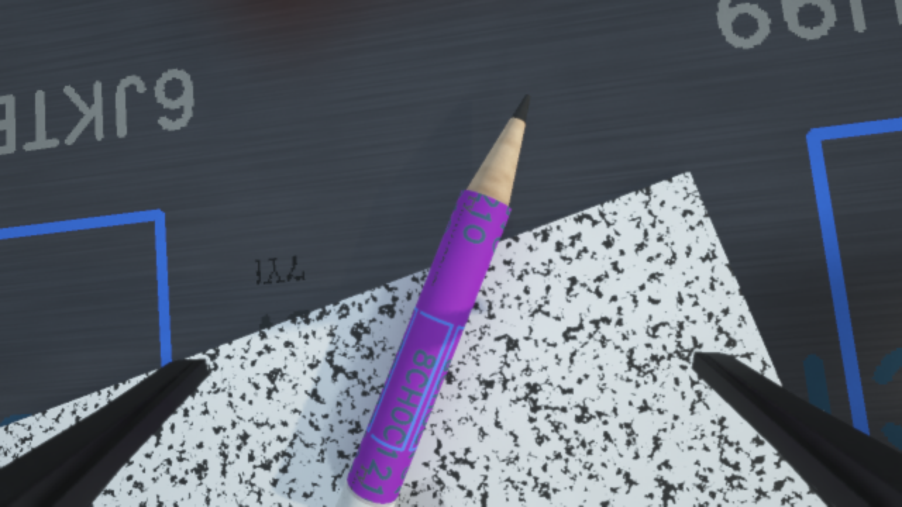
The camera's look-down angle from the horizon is 83 deg.
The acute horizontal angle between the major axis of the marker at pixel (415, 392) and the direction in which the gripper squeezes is 68 deg.
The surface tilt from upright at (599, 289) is 90 deg.
